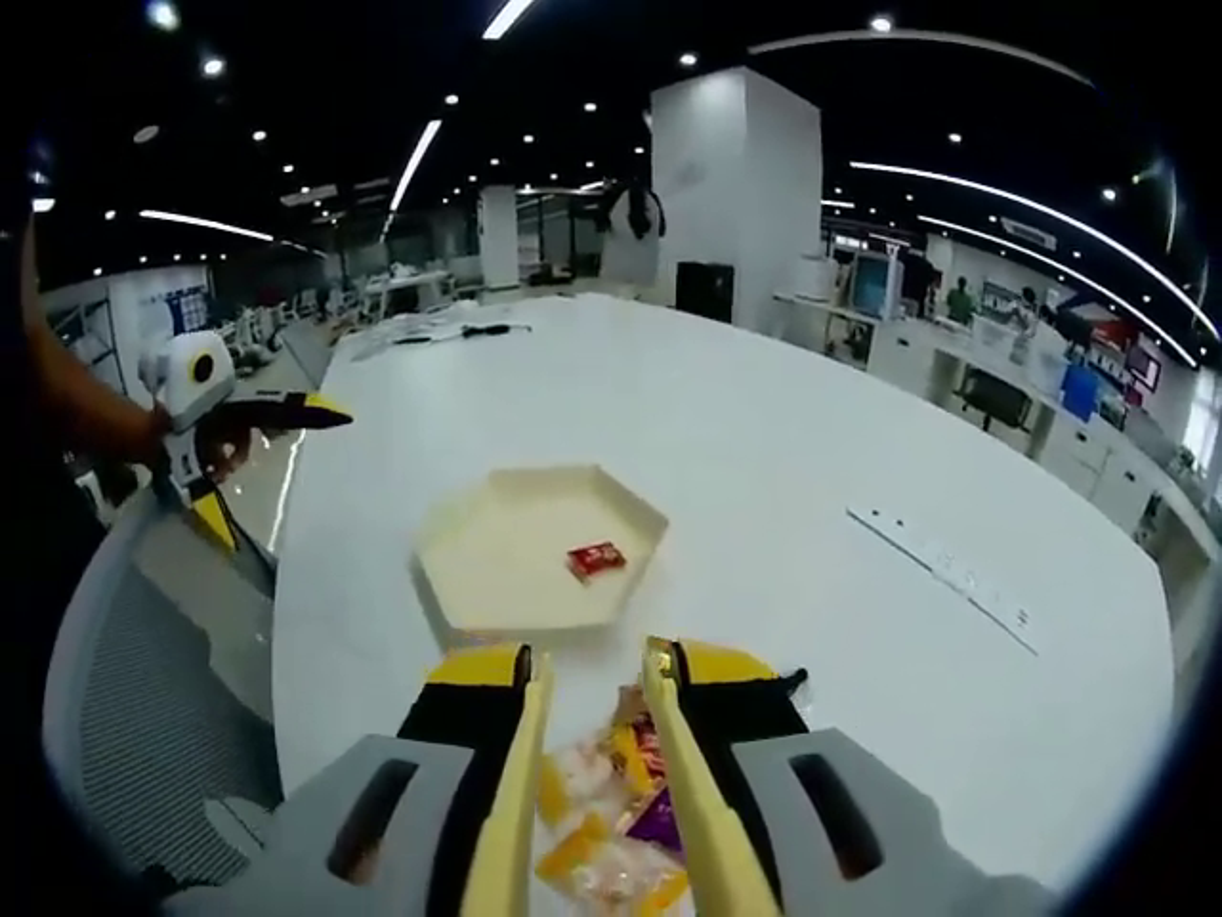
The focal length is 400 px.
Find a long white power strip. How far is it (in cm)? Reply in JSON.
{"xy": [892, 530], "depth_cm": 36.2}
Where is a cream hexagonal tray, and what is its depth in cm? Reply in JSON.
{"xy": [493, 545], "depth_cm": 35.6}
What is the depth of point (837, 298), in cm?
208.4
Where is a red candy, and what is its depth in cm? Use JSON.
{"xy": [596, 558], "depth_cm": 32.5}
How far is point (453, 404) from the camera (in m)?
0.653
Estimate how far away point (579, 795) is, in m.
0.164
